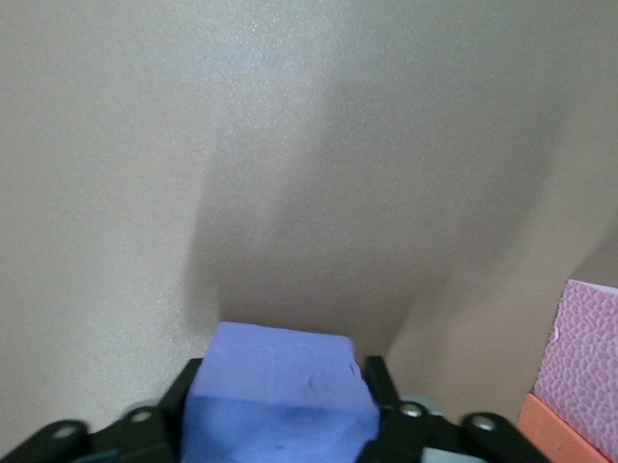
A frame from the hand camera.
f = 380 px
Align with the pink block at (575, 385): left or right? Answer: Right, as far as I can tell.
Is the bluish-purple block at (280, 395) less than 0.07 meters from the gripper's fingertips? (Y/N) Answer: Y
